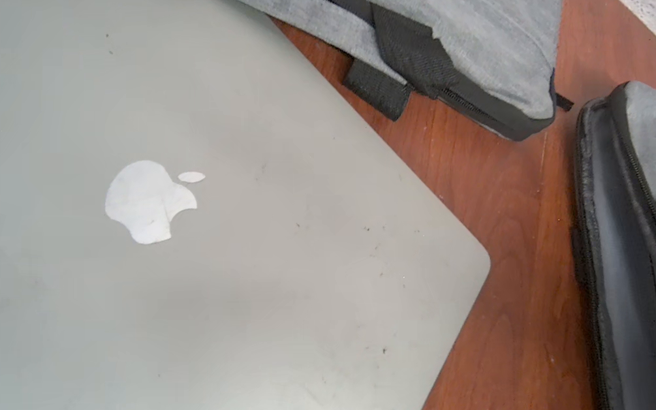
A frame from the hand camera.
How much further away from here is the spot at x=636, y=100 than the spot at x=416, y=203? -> 5.7 cm.
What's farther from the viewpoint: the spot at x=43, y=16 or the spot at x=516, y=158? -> The spot at x=516, y=158.
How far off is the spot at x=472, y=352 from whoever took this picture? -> 23.6 cm.
